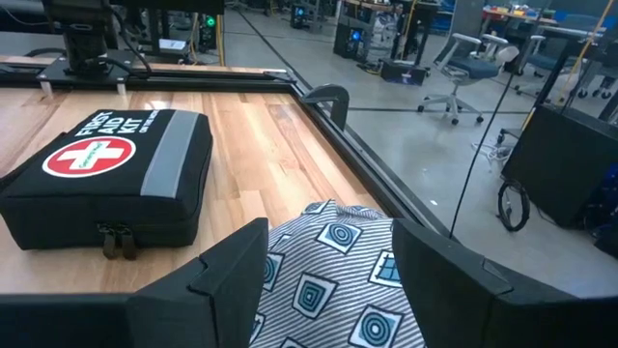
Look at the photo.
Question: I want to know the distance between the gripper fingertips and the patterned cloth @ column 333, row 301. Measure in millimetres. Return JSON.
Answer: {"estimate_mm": 32}

